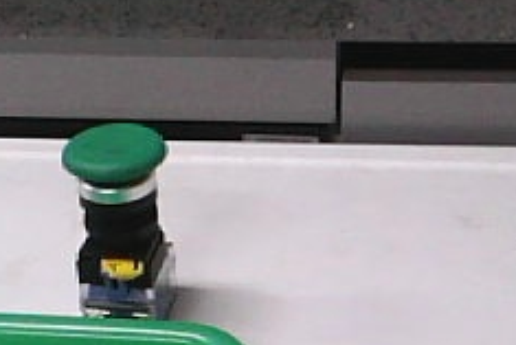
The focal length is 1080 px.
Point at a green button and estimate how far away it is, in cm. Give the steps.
Location: (113, 154)
Endpoints: (62, 154), (165, 154)
Apparent size = 165 - 62 = 103 px
Physical size: about 3.7 cm
Depth = focal length * physical size / apparent size = 1080 * 3.7 / 103 = 38.8 cm
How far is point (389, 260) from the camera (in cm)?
45.5
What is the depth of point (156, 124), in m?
0.572
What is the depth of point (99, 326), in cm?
38.0
